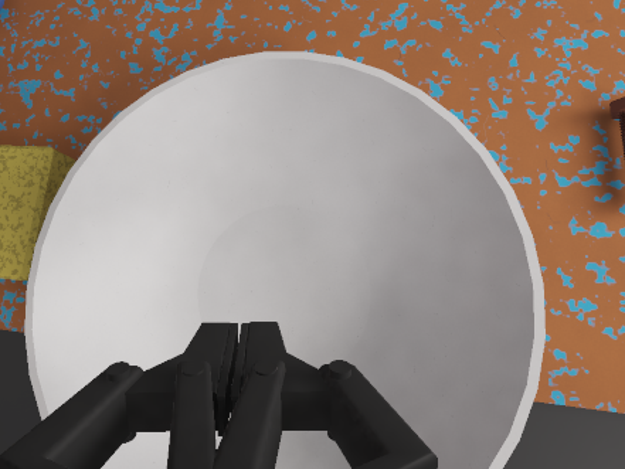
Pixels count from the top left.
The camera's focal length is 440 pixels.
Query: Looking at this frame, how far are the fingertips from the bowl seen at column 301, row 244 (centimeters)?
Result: Approx. 8.4 cm
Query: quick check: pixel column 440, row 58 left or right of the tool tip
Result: Right
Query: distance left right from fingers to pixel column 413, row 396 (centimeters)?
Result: 5.9 cm to the right
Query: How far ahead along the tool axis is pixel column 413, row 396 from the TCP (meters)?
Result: Approx. 0.036 m
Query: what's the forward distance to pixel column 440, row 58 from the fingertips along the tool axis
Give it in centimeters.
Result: Approx. 11.4 cm
